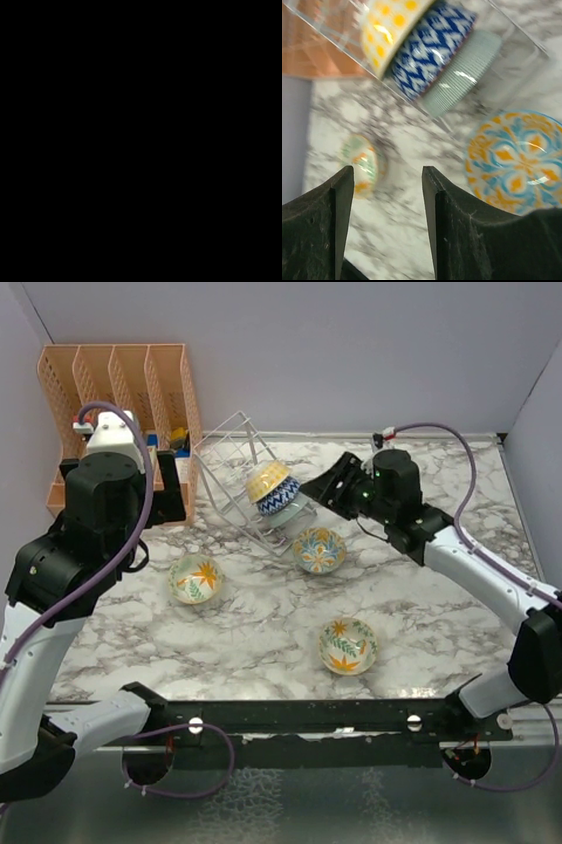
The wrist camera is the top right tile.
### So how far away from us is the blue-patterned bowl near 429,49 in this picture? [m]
0.204 metres

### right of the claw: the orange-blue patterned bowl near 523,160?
yes

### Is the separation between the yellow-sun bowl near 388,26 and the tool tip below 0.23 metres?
yes

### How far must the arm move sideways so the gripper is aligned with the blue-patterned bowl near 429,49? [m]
right by 0.036 metres

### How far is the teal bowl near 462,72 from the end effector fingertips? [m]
0.124 metres

